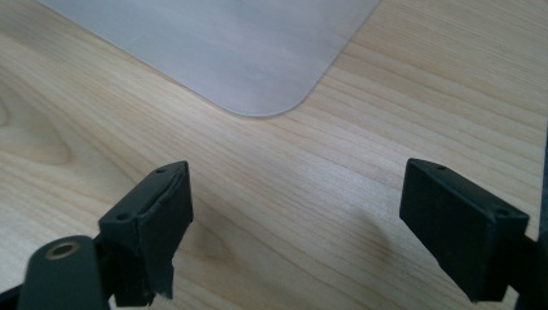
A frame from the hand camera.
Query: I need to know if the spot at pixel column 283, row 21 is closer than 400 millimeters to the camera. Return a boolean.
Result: true
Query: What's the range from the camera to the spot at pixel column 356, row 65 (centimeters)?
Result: 15.4 centimeters
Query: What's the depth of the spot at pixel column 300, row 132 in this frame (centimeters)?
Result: 13.4 centimeters
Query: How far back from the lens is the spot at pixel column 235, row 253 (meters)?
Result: 0.109 meters
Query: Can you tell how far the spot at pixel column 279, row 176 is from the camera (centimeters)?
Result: 12.4 centimeters
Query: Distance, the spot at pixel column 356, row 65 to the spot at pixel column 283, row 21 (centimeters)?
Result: 5.1 centimeters
